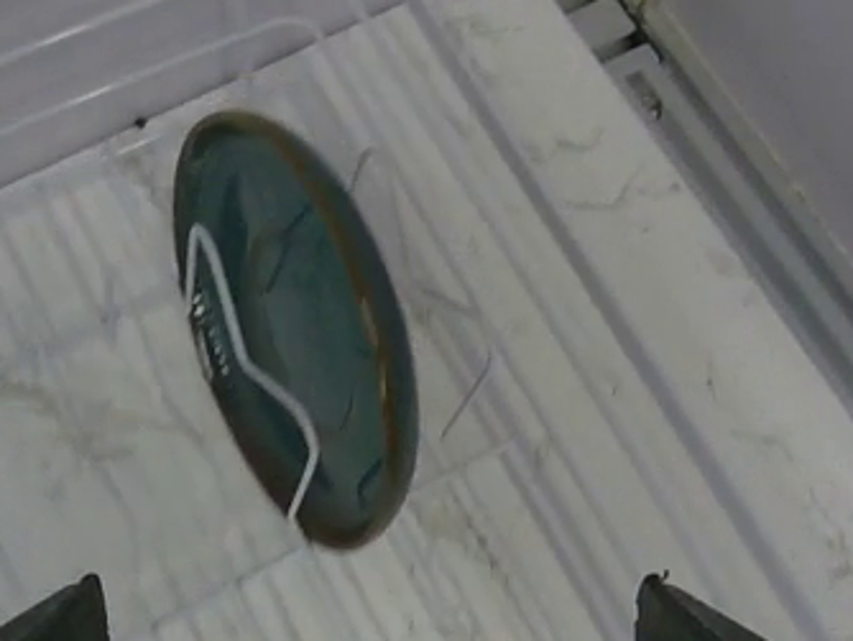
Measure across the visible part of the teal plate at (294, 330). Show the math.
Physical span ≈ 13.1 cm
Edges: (224, 109), (369, 543)
Apparent span = √((369 − 224)² + (543 − 109)²) = 458 px
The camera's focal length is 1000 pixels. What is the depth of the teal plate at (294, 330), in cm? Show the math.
Distance from the camera = focal length × physical span ÷ apparent span = 1000 × 13.1 ÷ 458 = 28.6 cm
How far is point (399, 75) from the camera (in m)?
0.420
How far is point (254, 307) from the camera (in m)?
0.308
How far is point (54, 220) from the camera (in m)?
0.395
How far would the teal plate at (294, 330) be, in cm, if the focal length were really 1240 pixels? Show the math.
Distance from the camera = focal length × physical span ÷ apparent span = 1240 × 13.1 ÷ 458 = 35.5 cm
